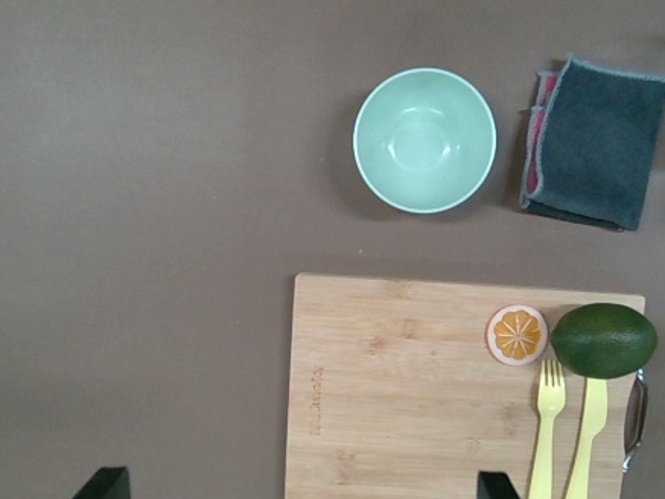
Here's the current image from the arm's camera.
In this photo, the way the cutting board at (402, 402) must go, left or right, to reach the yellow knife at (595, 391) is right.
Horizontal move in the image needed to bring the cutting board at (402, 402) to the green avocado at (603, 338): right.
If the cutting board at (402, 402) were picked up and set down at the orange slice at (518, 329), it would have traveled across the image to the right.
